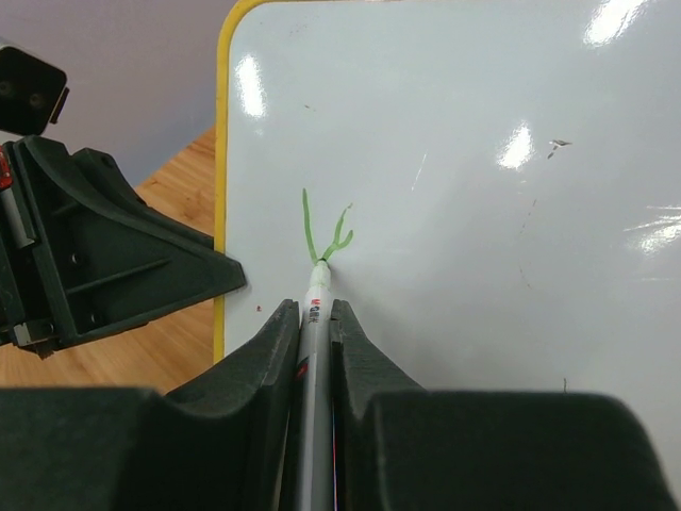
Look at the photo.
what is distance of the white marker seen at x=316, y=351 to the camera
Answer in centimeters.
12 cm
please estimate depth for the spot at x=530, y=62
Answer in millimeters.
144 mm
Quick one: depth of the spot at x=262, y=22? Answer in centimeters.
18 cm
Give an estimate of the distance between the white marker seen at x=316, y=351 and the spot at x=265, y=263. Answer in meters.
0.10 m
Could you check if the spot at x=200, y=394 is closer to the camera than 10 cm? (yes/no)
yes
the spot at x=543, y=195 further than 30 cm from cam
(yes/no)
no
